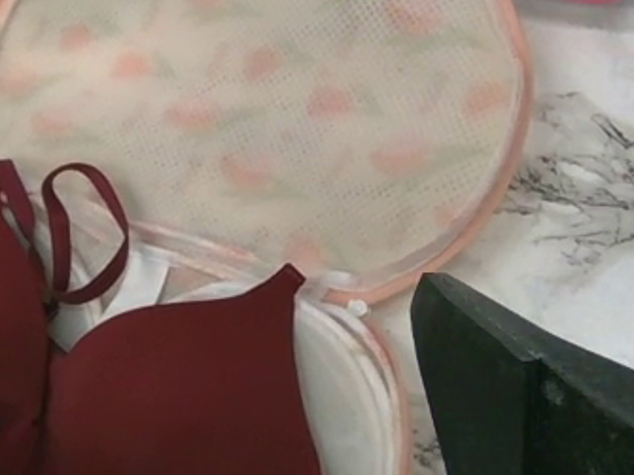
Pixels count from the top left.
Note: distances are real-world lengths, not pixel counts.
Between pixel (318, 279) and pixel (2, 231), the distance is 16.0 cm.
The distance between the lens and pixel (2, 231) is 39.9 cm.
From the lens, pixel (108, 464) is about 36.5 cm away.
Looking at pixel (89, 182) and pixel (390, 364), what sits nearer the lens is pixel (390, 364).
